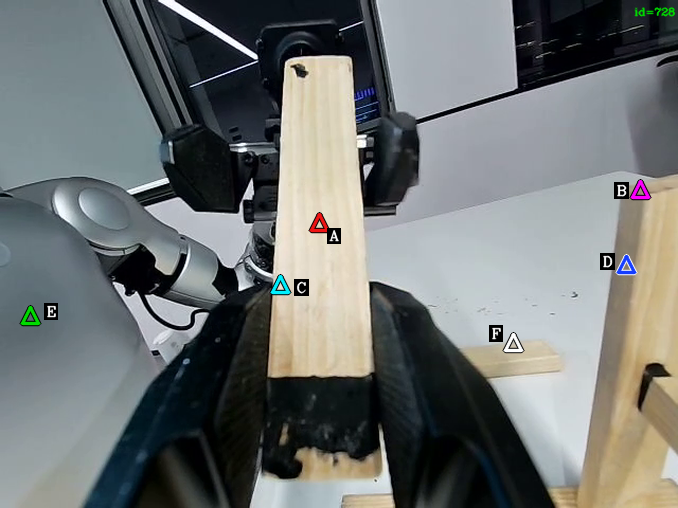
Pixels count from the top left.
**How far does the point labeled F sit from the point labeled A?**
~0.362 meters

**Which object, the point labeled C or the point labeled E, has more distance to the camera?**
the point labeled E

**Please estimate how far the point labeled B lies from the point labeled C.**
~0.171 meters

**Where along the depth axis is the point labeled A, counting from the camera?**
~0.106 meters

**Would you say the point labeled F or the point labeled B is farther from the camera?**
the point labeled F

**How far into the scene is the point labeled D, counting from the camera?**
~0.157 meters

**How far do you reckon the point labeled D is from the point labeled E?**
~0.326 meters

